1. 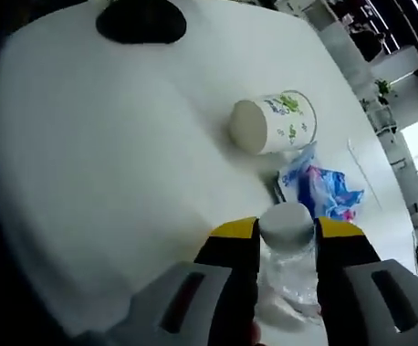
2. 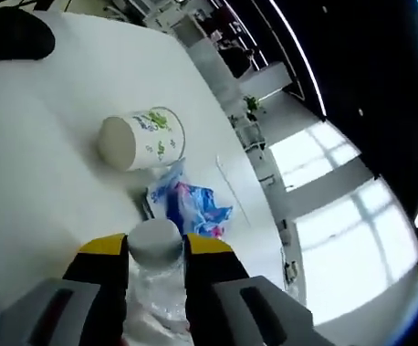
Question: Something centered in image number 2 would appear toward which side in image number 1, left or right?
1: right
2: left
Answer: 1: right

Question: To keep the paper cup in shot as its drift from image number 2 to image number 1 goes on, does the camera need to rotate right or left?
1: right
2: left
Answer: 1: right

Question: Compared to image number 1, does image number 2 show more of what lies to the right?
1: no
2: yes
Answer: 2: yes

